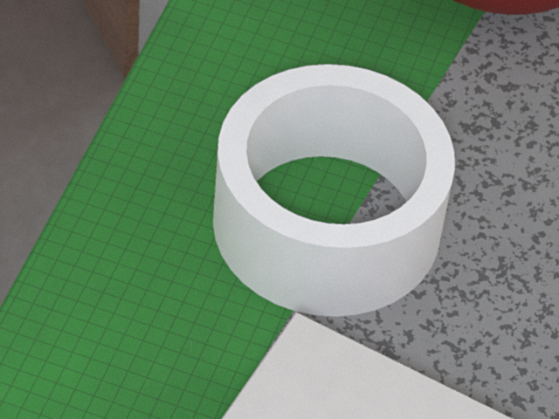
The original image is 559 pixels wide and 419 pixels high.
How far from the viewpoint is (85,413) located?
0.898 meters

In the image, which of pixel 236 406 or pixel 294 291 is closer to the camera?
pixel 236 406

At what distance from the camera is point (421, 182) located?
922mm

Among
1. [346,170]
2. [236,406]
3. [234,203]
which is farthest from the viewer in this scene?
[346,170]

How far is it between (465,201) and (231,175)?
0.120 metres

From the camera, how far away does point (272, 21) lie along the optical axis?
40.93 inches

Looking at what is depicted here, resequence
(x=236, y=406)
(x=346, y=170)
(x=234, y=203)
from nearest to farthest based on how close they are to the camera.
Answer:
(x=236, y=406), (x=234, y=203), (x=346, y=170)

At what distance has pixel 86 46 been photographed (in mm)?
2168

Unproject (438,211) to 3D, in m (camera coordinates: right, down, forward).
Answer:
(0.066, 0.001, 0.917)

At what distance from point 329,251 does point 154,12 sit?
1327 millimetres

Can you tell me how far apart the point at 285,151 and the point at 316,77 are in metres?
0.042

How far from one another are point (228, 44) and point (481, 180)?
137 mm

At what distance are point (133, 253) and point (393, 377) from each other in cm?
14.3

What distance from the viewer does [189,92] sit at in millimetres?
1009

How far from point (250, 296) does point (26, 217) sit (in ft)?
3.658

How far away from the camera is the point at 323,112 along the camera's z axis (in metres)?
0.966

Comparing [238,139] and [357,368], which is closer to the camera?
[357,368]

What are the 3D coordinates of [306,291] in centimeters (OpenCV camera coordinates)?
(1.1, 3.4, 92.4)

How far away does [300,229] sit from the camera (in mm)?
902

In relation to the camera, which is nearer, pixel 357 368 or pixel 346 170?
pixel 357 368

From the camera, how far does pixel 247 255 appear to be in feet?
3.040

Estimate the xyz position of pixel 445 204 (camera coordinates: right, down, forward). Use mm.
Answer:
(69, -2, 925)

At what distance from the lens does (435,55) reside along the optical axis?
1033mm
